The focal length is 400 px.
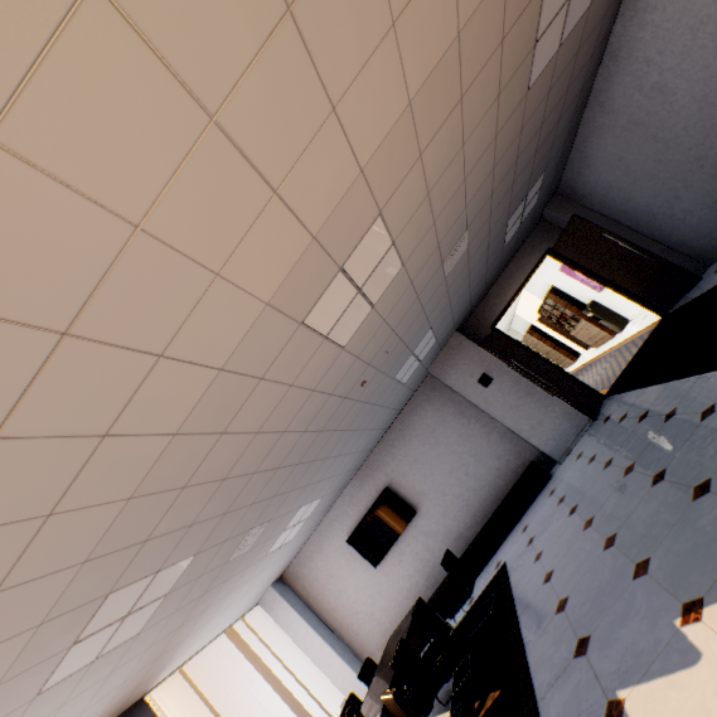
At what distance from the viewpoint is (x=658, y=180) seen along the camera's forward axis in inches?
244

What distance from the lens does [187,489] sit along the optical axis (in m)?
3.09

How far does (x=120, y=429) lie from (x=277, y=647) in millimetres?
8113

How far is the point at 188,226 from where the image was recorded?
175cm

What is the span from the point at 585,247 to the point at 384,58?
7.20 m

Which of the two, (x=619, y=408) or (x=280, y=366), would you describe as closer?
(x=280, y=366)

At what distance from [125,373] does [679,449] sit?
14.8ft

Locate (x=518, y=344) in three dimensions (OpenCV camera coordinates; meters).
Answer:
(3.27, -0.27, 8.12)

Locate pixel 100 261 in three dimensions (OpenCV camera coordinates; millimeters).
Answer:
(-958, -359, 1535)

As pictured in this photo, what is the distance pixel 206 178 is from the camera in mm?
1680

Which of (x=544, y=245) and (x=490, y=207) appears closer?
(x=490, y=207)

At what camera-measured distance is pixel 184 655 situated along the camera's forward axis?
605 cm

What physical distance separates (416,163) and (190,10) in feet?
6.37

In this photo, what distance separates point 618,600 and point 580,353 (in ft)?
47.6

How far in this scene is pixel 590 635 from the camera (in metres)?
2.99

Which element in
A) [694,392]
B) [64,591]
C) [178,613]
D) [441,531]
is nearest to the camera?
[64,591]

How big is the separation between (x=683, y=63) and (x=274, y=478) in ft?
21.8

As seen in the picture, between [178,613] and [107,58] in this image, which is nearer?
[107,58]

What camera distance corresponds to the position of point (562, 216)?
7934 mm

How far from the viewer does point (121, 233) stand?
1.54 meters

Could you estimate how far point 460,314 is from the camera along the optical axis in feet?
24.8

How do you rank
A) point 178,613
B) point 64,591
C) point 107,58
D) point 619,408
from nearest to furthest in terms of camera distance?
point 107,58
point 64,591
point 178,613
point 619,408

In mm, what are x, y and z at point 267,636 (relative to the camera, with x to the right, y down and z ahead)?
(-1842, 5703, 8193)
